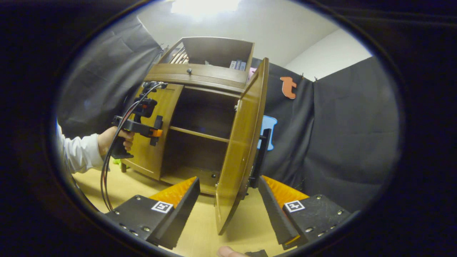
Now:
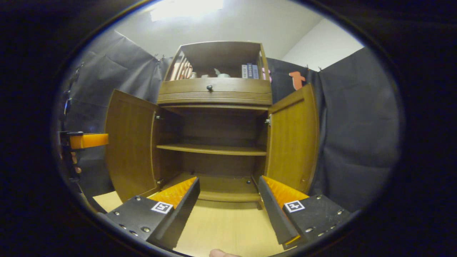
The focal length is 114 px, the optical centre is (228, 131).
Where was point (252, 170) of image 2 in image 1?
[219, 164]
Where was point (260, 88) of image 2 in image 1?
[237, 77]
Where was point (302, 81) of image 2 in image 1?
[293, 87]
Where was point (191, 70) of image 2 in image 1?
[187, 61]
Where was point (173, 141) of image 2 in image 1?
hidden
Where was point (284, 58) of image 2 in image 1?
[284, 66]
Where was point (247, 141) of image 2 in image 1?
[220, 133]
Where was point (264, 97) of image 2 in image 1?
[237, 85]
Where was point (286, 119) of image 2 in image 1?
[247, 99]
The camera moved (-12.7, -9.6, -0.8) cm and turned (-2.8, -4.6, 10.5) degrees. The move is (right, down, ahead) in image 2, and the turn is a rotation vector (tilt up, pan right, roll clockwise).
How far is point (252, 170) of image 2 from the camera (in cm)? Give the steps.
Match in image 1: (219, 164)
Lens distortion: too large to triangulate
Depth ~ 83.5 cm
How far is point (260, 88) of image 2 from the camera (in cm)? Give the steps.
Match in image 1: (237, 77)
Lens distortion: too large to triangulate
Depth ~ 47.7 cm
